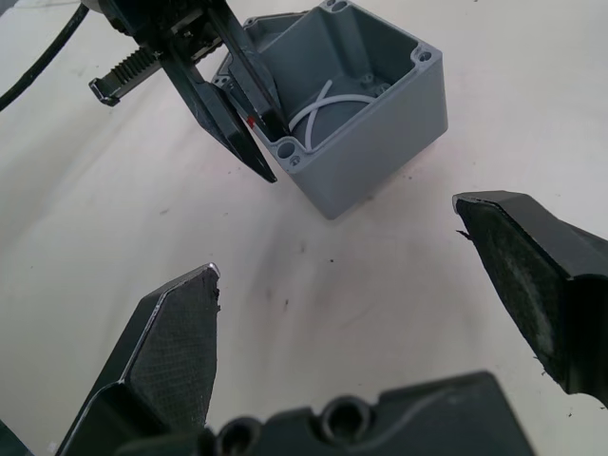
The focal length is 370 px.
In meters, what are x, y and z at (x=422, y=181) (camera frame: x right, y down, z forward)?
(0.058, -0.022, 0.185)

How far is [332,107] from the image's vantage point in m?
0.20

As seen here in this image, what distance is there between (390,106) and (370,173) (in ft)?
0.11

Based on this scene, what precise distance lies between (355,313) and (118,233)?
14.2 centimetres

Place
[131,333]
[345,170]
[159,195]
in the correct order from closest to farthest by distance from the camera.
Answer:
[131,333] → [345,170] → [159,195]

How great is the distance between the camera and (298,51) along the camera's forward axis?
0.618 feet

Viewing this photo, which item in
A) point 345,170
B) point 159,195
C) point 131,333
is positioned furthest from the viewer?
point 159,195

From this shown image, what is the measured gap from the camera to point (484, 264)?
92 millimetres

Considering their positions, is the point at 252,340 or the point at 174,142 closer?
the point at 252,340

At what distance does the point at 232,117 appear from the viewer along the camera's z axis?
160mm

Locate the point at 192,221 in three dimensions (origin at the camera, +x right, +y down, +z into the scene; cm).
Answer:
(-6.1, -0.2, 20.3)

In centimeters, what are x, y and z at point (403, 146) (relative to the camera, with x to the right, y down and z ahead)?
(4.3, -3.5, 16.4)

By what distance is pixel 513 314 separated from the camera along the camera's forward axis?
8.3 centimetres

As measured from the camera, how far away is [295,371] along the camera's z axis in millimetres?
153

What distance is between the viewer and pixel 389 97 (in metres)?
0.14

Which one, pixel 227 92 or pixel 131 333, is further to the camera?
pixel 227 92

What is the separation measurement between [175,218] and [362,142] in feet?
0.38

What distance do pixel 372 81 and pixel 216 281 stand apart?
144mm

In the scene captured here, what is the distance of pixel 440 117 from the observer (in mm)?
164

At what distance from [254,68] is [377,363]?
0.431 feet

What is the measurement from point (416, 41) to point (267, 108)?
0.07 metres

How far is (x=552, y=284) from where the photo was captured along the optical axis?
0.07 metres

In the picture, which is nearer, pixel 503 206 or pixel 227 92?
pixel 503 206
